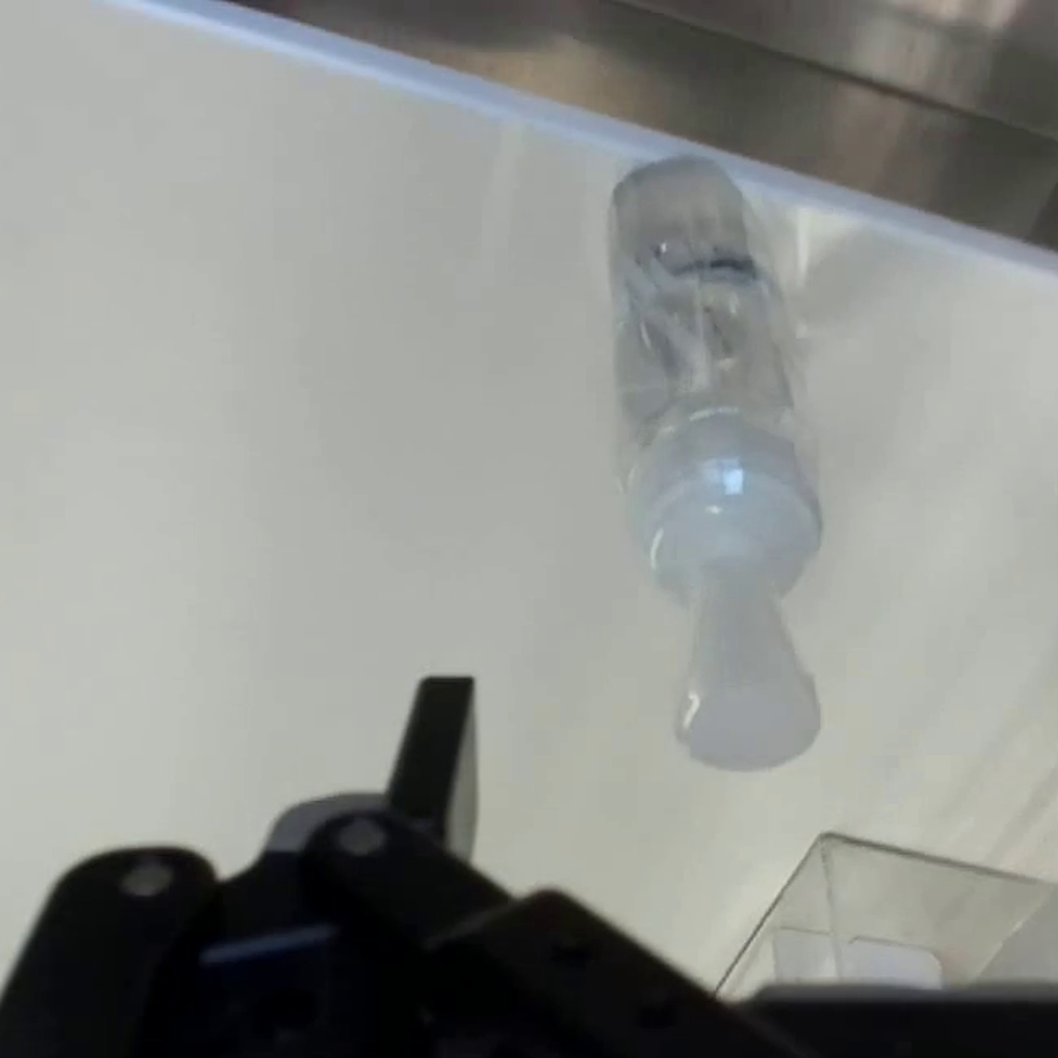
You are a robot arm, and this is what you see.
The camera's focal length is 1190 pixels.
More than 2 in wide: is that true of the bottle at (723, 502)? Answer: no
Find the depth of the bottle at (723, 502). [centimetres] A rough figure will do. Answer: ~24 cm
